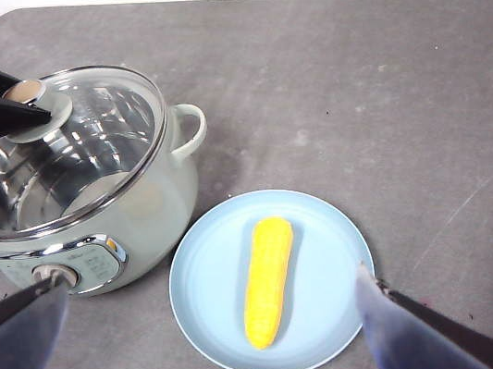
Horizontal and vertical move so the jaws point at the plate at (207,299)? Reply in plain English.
You'd go 0.3 inches to the left and 6.9 inches down.
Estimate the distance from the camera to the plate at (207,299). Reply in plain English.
The plate at (207,299) sits about 16.9 inches away.
